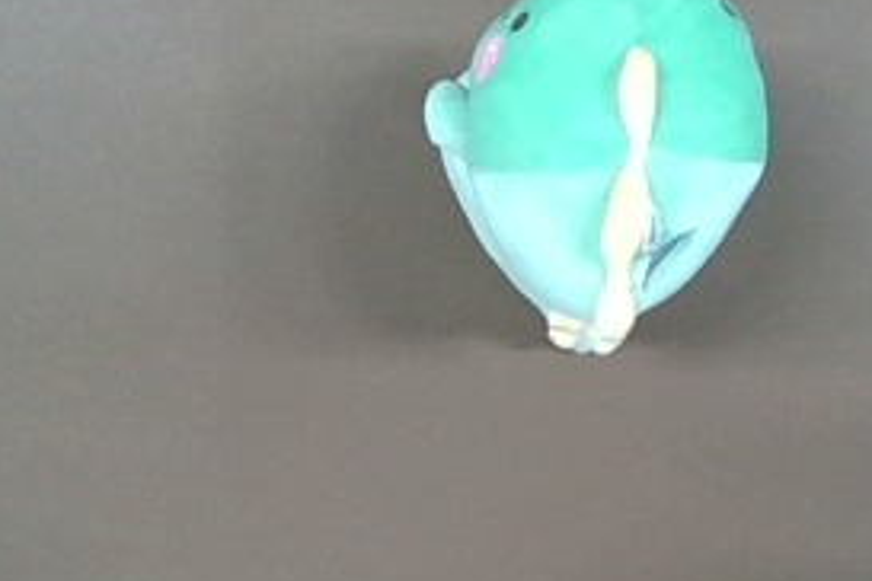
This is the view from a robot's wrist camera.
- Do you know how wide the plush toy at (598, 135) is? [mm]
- 115 mm.
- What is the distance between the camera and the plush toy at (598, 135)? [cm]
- 38.7 cm.
